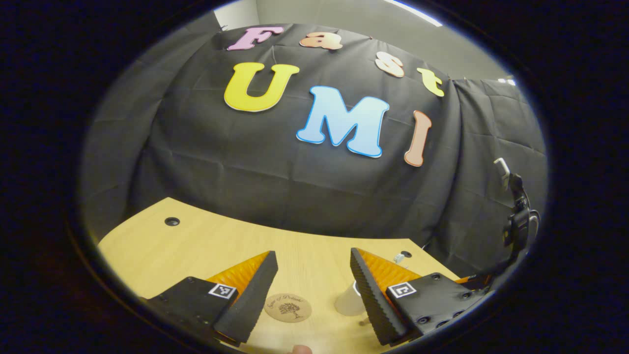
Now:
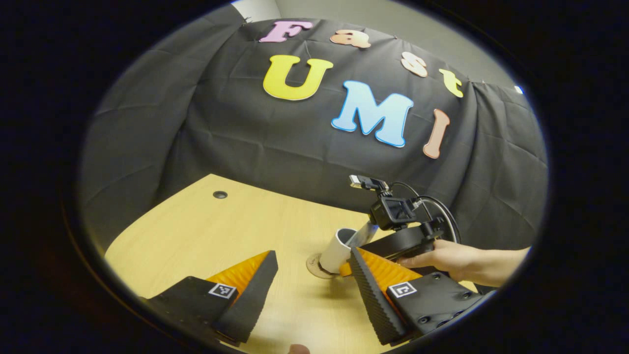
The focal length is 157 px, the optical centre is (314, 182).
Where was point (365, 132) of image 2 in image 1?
[335, 142]
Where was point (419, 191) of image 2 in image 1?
[404, 204]
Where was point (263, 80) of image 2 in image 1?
[225, 91]
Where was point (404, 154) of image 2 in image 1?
[382, 164]
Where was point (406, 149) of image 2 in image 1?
[383, 159]
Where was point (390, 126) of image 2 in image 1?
[363, 133]
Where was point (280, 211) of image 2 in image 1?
[236, 241]
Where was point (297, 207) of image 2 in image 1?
[258, 235]
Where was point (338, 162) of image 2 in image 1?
[306, 179]
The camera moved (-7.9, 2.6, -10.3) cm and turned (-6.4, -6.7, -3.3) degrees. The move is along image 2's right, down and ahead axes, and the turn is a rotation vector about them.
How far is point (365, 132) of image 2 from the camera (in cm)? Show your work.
Same point in image 1: (335, 142)
Lens distortion: too large to triangulate
Estimated depth ≈ 78.0 cm
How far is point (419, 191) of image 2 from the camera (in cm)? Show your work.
Same point in image 1: (404, 204)
Lens distortion: too large to triangulate
Estimated depth ≈ 76.3 cm
